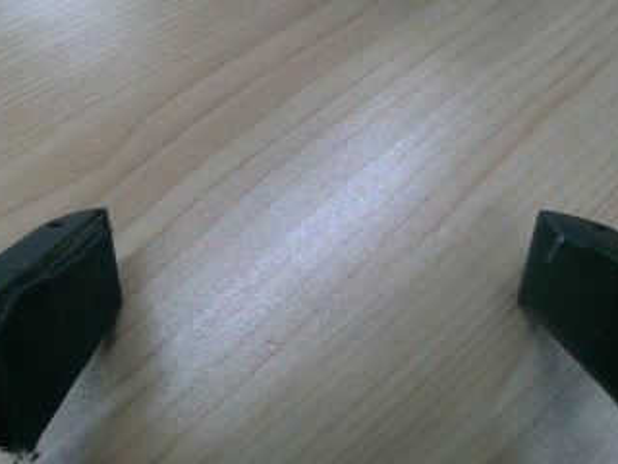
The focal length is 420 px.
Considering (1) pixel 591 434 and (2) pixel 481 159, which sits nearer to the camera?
(1) pixel 591 434

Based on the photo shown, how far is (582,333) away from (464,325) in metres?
0.026

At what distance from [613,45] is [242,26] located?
118 mm

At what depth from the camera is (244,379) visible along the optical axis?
0.299 feet

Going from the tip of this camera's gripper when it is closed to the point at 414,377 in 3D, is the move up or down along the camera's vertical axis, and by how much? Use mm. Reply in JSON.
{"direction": "down", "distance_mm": 30}

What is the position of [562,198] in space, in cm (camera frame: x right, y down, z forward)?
(6.7, -0.9, 11.3)

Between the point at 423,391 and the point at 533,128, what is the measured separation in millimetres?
81

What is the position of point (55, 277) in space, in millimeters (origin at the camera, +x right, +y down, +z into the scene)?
(-40, 7, 63)

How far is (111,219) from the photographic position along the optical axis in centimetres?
10.3

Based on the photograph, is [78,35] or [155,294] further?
[78,35]

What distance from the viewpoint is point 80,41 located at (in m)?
0.125

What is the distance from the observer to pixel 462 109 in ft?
0.403

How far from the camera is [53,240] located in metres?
0.068

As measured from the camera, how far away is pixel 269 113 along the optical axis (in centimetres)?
11.9

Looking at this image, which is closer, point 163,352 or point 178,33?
point 163,352

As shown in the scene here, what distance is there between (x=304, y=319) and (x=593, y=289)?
0.056 meters

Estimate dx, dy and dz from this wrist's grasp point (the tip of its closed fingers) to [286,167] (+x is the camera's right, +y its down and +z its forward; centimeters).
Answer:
(-1.2, -1.9, 0.0)

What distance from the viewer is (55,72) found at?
0.394ft

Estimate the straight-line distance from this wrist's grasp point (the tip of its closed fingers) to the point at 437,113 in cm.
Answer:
4.9

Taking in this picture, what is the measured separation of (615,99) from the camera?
0.418ft

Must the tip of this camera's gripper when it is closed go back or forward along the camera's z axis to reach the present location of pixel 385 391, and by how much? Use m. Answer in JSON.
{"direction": "back", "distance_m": 0.020}

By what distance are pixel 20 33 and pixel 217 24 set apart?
60 millimetres

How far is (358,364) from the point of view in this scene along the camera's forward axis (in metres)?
0.094

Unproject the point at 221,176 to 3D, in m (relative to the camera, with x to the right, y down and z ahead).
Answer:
(-0.023, -0.015, 0.110)

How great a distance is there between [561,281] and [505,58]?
0.082 metres
